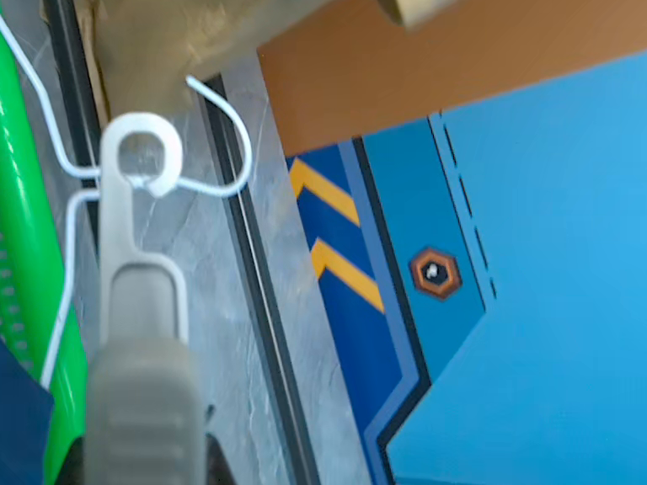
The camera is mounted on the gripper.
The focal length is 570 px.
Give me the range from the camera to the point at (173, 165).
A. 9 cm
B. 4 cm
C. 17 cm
A
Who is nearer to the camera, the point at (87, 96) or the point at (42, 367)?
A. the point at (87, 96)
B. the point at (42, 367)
B
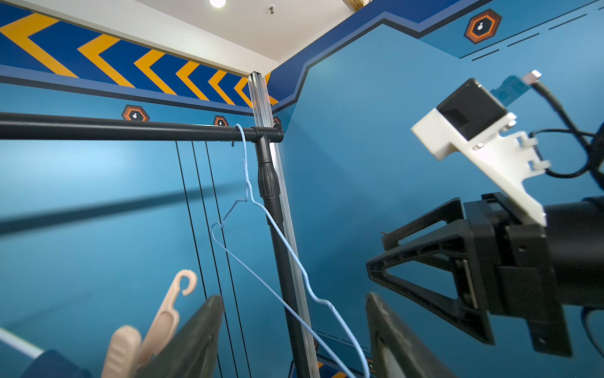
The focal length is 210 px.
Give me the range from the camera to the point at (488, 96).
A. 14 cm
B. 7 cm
A
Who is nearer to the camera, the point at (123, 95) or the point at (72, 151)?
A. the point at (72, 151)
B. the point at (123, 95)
A
